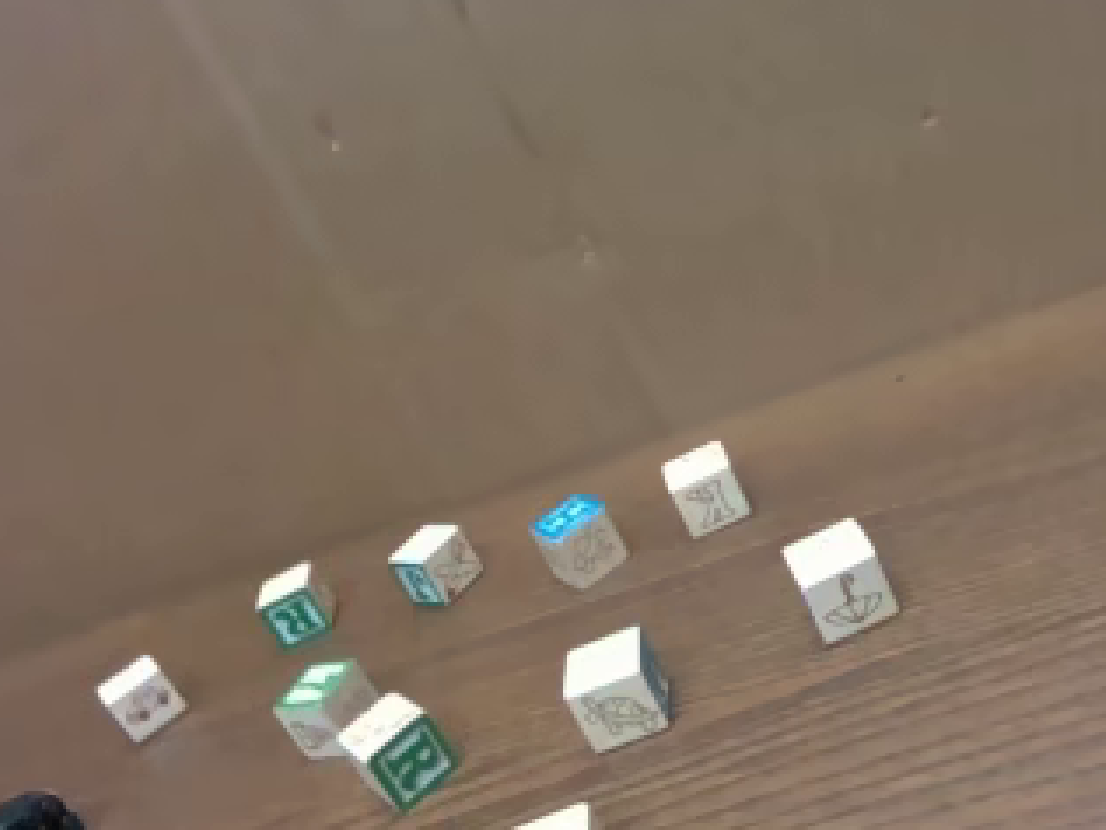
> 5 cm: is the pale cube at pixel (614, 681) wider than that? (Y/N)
N
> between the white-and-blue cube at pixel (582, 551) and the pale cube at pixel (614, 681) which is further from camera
the white-and-blue cube
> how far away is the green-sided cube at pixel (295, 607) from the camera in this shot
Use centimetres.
approx. 60.4 cm
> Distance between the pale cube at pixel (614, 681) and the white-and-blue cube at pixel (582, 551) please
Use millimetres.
approx. 129 mm
